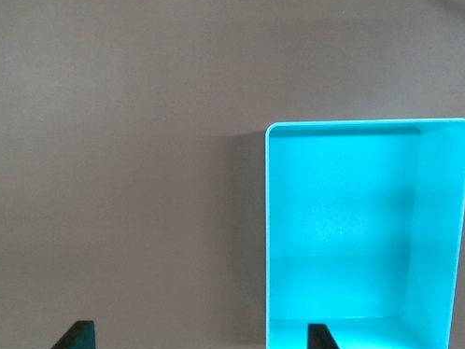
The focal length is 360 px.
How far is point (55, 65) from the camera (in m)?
0.495
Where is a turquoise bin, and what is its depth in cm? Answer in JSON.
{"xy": [366, 196], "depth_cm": 53.1}
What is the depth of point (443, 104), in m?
0.501
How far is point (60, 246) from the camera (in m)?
0.551
